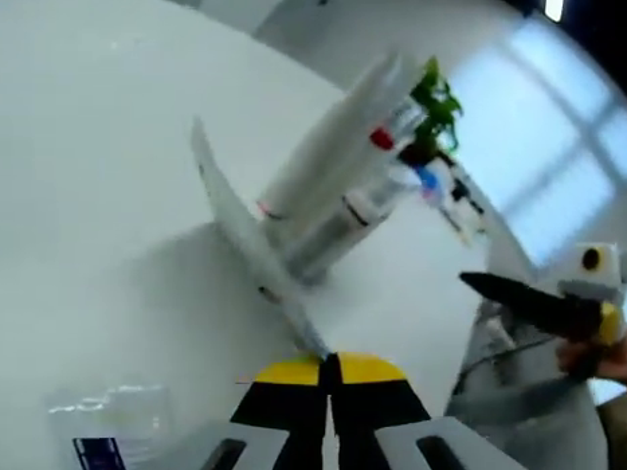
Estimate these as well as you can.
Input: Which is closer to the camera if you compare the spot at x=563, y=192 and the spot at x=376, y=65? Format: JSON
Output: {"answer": "spot at x=376, y=65"}
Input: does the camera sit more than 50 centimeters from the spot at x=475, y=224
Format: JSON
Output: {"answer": true}
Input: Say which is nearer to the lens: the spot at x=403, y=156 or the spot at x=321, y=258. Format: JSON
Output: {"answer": "spot at x=321, y=258"}
